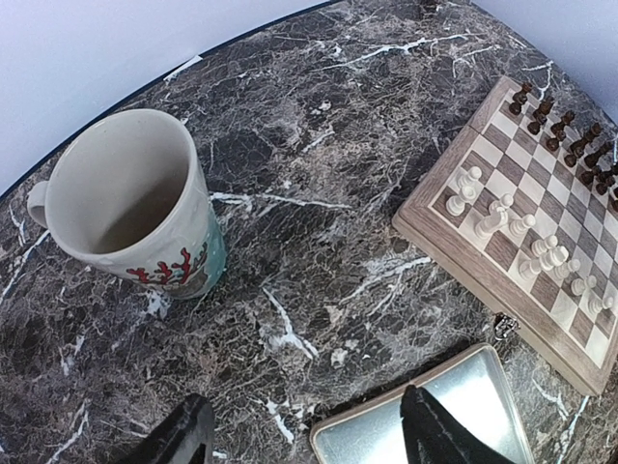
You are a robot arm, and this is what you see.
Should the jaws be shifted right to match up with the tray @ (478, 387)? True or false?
true

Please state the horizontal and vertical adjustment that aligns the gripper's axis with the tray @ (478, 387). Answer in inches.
5.9 in right / 5.1 in down

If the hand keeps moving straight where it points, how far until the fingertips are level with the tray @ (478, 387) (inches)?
4.0 in

